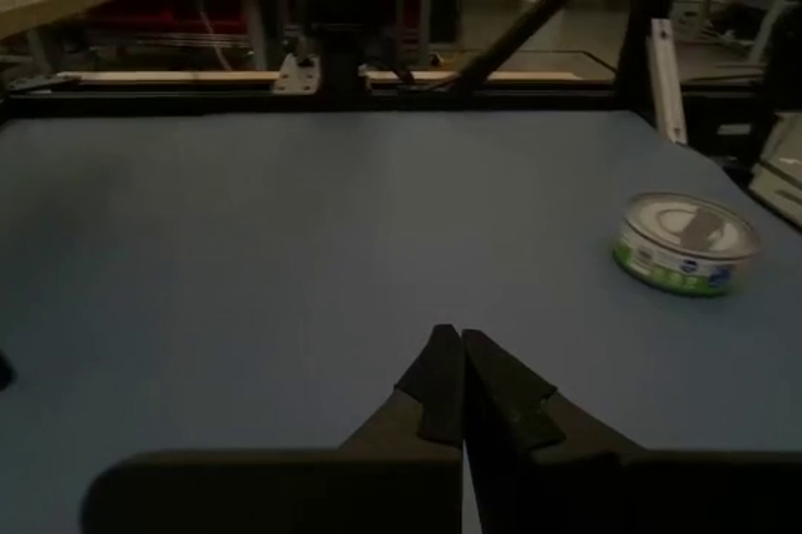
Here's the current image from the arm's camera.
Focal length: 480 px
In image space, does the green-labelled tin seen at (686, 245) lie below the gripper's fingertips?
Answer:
No.
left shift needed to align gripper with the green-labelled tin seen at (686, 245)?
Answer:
No.
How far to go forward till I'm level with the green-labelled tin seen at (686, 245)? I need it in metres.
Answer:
Approx. 0.190 m.
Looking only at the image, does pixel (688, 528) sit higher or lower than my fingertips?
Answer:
Lower.
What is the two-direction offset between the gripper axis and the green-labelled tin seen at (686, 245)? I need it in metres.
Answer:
0.152 m to the right; 0.031 m down.
